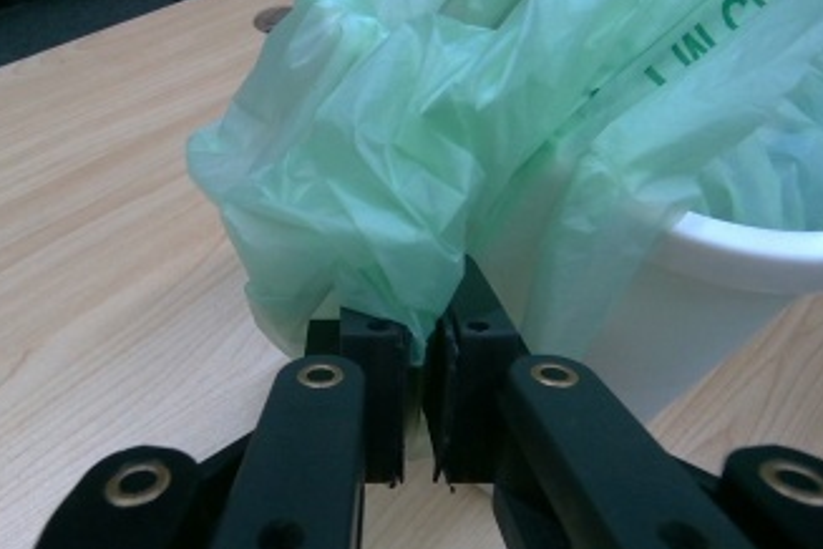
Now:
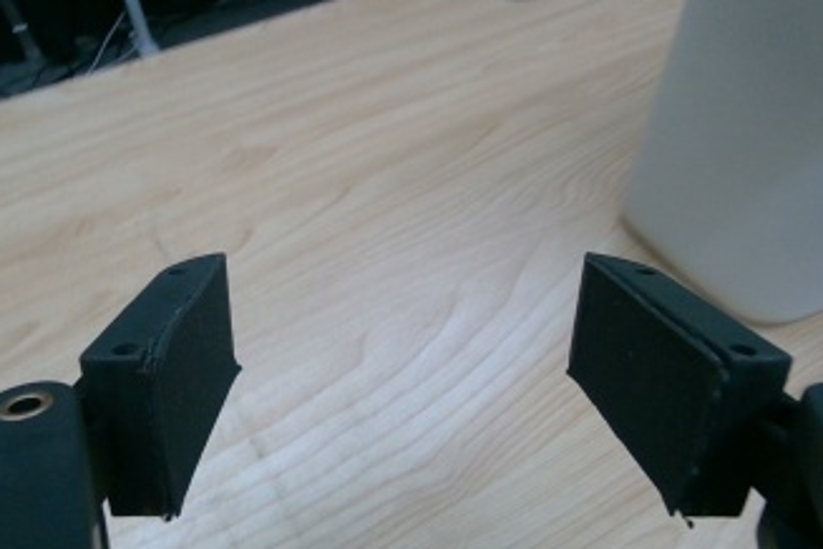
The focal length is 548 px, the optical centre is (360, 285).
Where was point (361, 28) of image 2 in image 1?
[86, 88]
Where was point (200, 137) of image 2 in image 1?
out of view
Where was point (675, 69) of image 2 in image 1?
hidden
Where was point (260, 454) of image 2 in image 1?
out of view
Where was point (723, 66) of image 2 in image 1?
hidden
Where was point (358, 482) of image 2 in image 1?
out of view
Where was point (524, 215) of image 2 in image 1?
[252, 370]
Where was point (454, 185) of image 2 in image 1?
[169, 330]
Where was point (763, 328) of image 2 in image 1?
hidden
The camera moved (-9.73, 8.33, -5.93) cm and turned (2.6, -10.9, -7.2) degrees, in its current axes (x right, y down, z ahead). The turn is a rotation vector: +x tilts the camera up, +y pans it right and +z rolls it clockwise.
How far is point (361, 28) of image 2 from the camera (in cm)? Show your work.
Same point in image 1: (86, 88)
Lens distortion: small
Without the rotation = (86, 88) rotated by (-2.6, 10.9, 7.2) degrees = (232, 104)
Disparity in x = 232 − 361 = -129 px
Pixels from centre = 232 − 360 = -128 px
Depth = (focal length × move right − pixels from centre × move ahead) / disparity = (548 × (-9.73) − (-128) × (-5.93)) / (-129) = (-5332.04 − 759.04) / (-129) = -6091.08 / (-129) = 47.2 cm
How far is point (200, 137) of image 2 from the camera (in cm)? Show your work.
Same point in image 1: out of view, so can't triangulate
Depth by eye ≈ 36.9 cm
